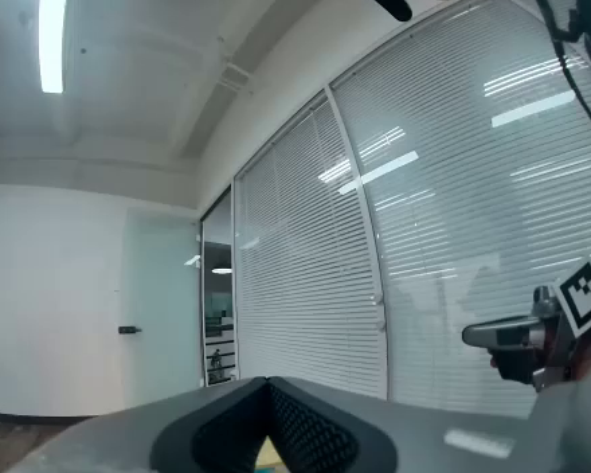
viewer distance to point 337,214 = 0.974 meters.
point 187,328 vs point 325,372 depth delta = 0.993 meters.
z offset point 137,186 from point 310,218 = 0.870 meters.
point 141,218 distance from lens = 1.845 meters.
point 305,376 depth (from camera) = 0.901 meters.
